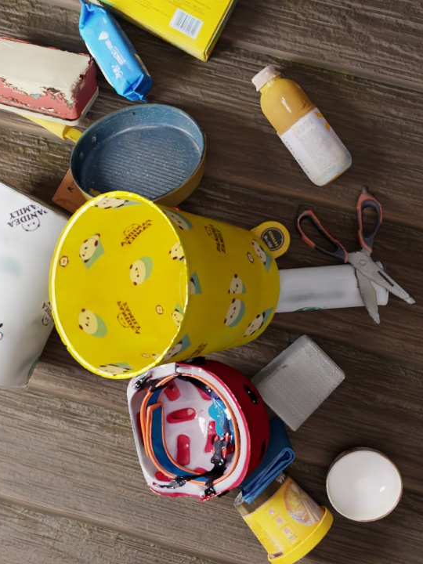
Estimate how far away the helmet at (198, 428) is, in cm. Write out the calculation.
Edges: (132, 430), (270, 430)
Real span ≈ 20.3 cm
Apparent span = 270 - 132 = 138 px
Focal length ≈ 720 px
Depth = focal length × real span / apparent span = 720 × 20.3 / 138 = 105.9 cm
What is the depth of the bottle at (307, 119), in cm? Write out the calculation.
Edges: (261, 70), (337, 177)
Real span ≈ 19.2 cm
Apparent span = √((337 - 261)² + (177 - 70)²) = 131 px
Depth = focal length × real span / apparent span = 720 × 19.2 / 131 = 105.5 cm
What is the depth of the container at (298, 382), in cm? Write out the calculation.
Edges: (269, 408), (325, 353)
Real span ≈ 11.9 cm
Apparent span = √((325 - 269)² + (408 - 353)²) = 78 px
Depth = focal length × real span / apparent span = 720 × 11.9 / 78 = 109.8 cm
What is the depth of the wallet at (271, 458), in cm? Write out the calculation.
Edges: (284, 422), (246, 503)
Real span ≈ 13.4 cm
Apparent span = √((284 - 246)² + (503 - 422)²) = 89 px
Depth = focal length × real span / apparent span = 720 × 13.4 / 89 = 108.4 cm
